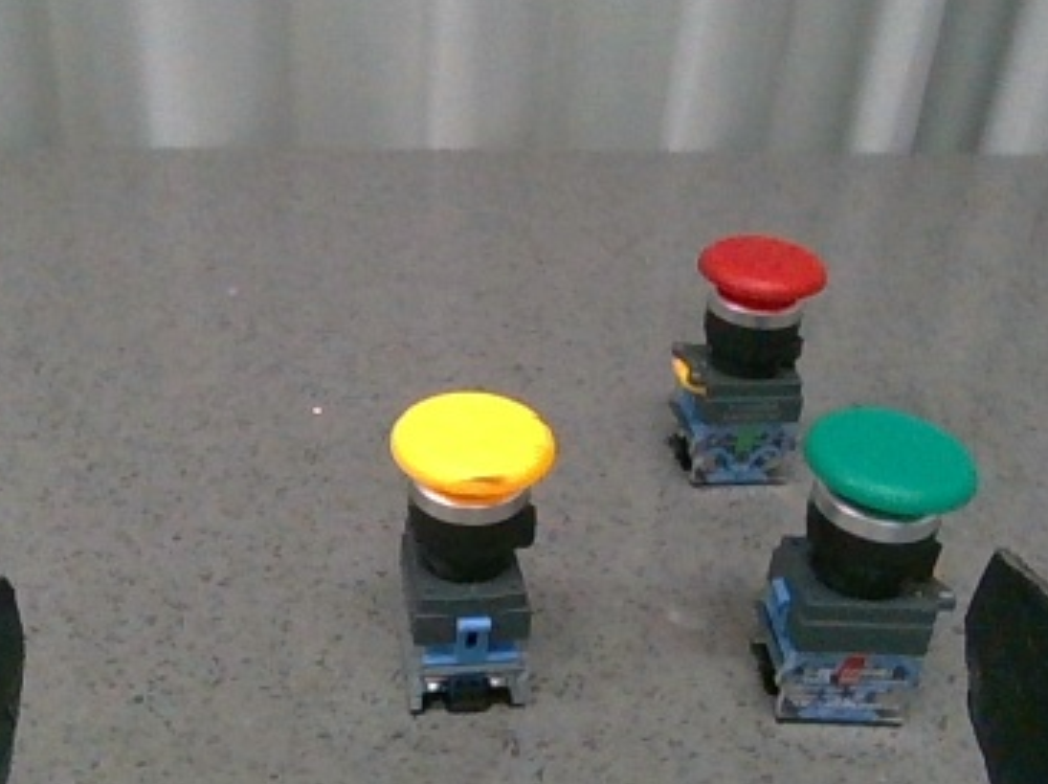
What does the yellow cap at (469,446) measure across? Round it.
4 cm
